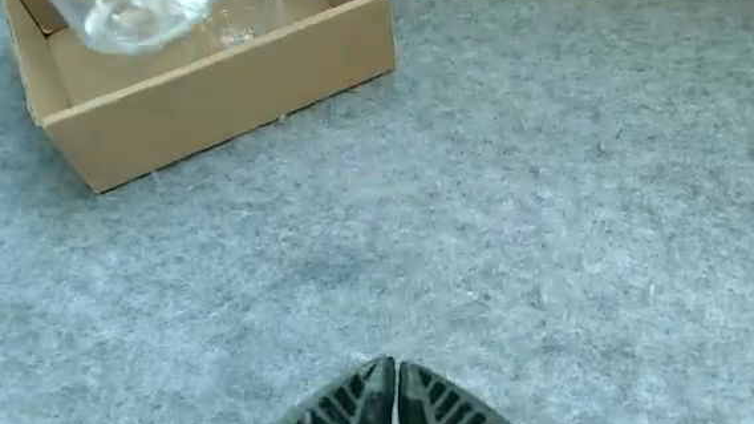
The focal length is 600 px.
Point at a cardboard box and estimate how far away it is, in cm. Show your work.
Position in the image: (122, 117)
Opposite edges: (22, 79), (391, 42)
Span in pixels = sqrt((391 - 22)^2 + (79 - 42)^2) = 371 px
Actual span ≈ 15.6 cm
Distance = focal length * actual span / span in pixels = 600 * 15.6 / 371 = 25.2 cm
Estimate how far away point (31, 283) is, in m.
0.234
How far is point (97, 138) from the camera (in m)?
0.240
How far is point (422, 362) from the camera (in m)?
0.203
